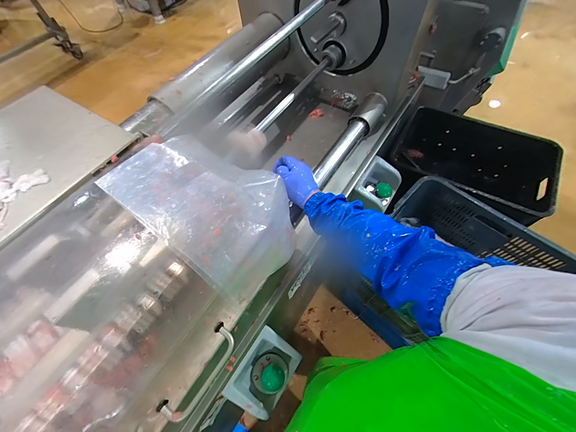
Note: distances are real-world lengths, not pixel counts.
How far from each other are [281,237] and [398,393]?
10.76 inches

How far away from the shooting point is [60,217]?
37.7cm

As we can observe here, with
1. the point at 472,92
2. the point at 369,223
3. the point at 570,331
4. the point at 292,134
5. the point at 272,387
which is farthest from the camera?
the point at 472,92

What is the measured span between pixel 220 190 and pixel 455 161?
121.9 centimetres

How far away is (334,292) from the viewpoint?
4.600 feet

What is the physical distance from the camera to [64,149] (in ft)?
1.67

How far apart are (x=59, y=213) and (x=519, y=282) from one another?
1.872 feet

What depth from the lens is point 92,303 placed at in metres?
0.33

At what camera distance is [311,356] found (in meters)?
1.26

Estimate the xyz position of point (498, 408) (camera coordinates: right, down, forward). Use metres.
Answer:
(0.142, 0.131, 0.175)

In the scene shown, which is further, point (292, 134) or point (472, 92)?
point (472, 92)

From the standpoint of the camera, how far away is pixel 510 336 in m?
0.20

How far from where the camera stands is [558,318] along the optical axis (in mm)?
190

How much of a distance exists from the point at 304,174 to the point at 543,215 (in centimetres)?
80.8

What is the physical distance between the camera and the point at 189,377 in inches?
16.22

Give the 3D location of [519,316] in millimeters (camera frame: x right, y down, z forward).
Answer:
(185, 80, 207)

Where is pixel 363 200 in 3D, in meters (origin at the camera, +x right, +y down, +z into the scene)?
(0.214, -0.045, 0.732)

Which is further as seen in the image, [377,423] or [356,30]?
[356,30]

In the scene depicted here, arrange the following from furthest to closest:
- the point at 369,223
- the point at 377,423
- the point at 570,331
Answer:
the point at 369,223 → the point at 377,423 → the point at 570,331

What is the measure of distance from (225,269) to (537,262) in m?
0.98

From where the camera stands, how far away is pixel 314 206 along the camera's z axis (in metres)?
0.51

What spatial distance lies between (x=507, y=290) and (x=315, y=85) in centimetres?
86.7

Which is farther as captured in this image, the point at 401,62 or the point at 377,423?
the point at 401,62
